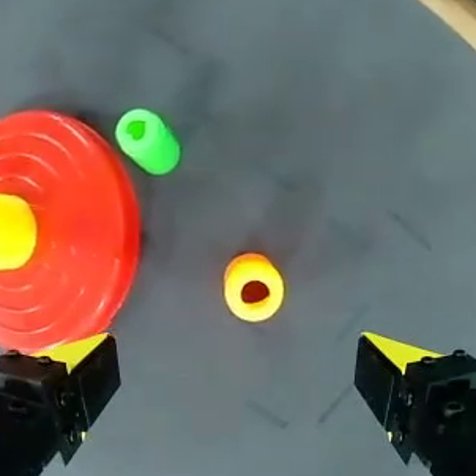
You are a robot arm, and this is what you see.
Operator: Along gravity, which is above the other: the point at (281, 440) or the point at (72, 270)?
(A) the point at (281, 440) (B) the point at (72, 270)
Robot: (B) the point at (72, 270)
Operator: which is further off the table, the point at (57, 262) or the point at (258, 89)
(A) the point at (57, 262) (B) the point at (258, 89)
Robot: (A) the point at (57, 262)
